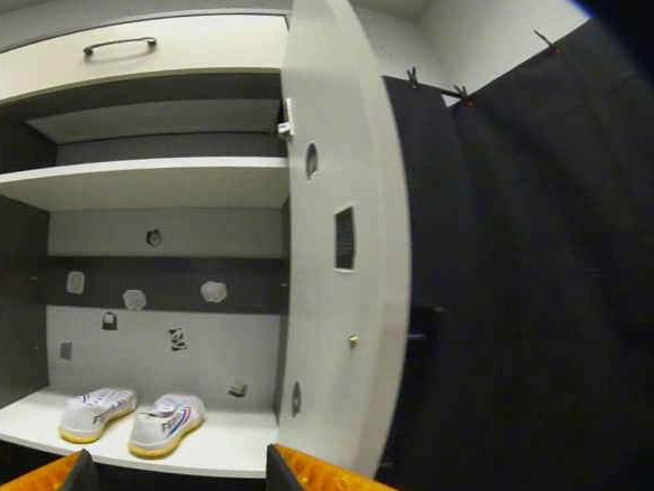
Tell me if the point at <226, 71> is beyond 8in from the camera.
Yes.
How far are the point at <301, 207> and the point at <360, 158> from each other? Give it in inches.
~7.0in
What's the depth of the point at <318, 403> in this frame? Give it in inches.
Roughly 9.7in.
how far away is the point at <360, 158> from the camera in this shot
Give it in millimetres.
Roughly 202mm.
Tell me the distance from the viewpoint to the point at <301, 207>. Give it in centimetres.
Around 37.4cm.
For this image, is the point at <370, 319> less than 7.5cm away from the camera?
No.
